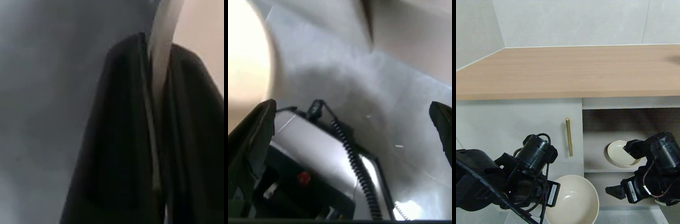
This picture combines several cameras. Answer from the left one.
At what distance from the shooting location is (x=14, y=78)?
2.084 ft

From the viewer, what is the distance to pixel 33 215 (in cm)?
70.0

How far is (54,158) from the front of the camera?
67.4 centimetres

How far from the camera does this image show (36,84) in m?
0.639

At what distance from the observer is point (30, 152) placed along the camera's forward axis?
0.670m

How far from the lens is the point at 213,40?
0.539 ft

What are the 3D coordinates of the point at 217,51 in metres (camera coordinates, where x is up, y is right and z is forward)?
(0.020, 0.035, 0.167)

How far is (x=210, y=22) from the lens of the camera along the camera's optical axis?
0.161 meters

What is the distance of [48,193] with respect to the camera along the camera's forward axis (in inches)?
27.24

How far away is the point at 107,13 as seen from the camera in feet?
2.023
